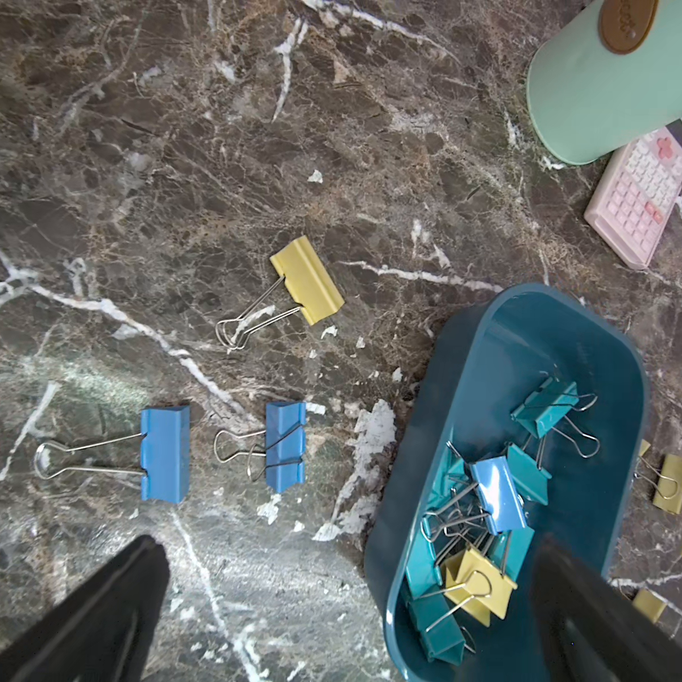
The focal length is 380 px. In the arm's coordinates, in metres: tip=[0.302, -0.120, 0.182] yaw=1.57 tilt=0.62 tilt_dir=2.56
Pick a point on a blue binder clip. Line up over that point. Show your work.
Blue binder clip: pixel (166, 427)
Where the gripper would land: (253, 433)
Error right in the image ≈ -0.052 m
Error up in the image ≈ 0.009 m
Image right, in the arm's axes = (cos(yaw), sin(yaw)) = (cos(1.57), sin(1.57)) = (0.001, 1.000)
Image up, in the arm's axes = (-sin(yaw), cos(yaw)) = (-1.000, 0.001)
Move = error right × image right + error up × image up = -0.052 × (0.001, 1.000) + 0.009 × (-1.000, 0.001) = (-0.009, -0.052) m
Target = tip + move = (0.302, -0.120) + (-0.009, -0.052) = (0.293, -0.172) m
Length of the move = √((-0.009)² + (-0.052)²) = 0.053 m
Already lined up (within 0.02 m)? 0.053 ≥ 0.02, so no
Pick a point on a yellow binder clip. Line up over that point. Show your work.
Yellow binder clip: pixel (299, 266)
Where the gripper would land: (253, 433)
Error right in the image ≈ 0.025 m
Error up in the image ≈ 0.101 m
Image right, in the arm's axes = (cos(yaw), sin(yaw)) = (cos(1.57), sin(1.57)) = (0.001, 1.000)
Image up, in the arm's axes = (-sin(yaw), cos(yaw)) = (-1.000, 0.001)
Move = error right × image right + error up × image up = 0.025 × (0.001, 1.000) + 0.101 × (-1.000, 0.001) = (-0.101, 0.025) m
Target = tip + move = (0.302, -0.120) + (-0.101, 0.025) = (0.201, -0.095) m
Length of the move = √((-0.101)² + 0.025²) = 0.104 m
Already lined up (within 0.02 m)? 0.104 ≥ 0.02, so no
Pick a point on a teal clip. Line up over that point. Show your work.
Teal clip: pixel (549, 403)
Where the gripper would land: (253, 433)
Error right in the image ≈ 0.228 m
Error up in the image ≈ 0.010 m
Image right, in the arm's axes = (cos(yaw), sin(yaw)) = (cos(1.57), sin(1.57)) = (0.001, 1.000)
Image up, in the arm's axes = (-sin(yaw), cos(yaw)) = (-1.000, 0.001)
Move = error right × image right + error up × image up = 0.228 × (0.001, 1.000) + 0.010 × (-1.000, 0.001) = (-0.010, 0.228) m
Target = tip + move = (0.302, -0.120) + (-0.010, 0.228) = (0.292, 0.108) m
Length of the move = √((-0.010)² + 0.228²) = 0.228 m
Already lined up (within 0.02 m)? 0.228 ≥ 0.02, so no
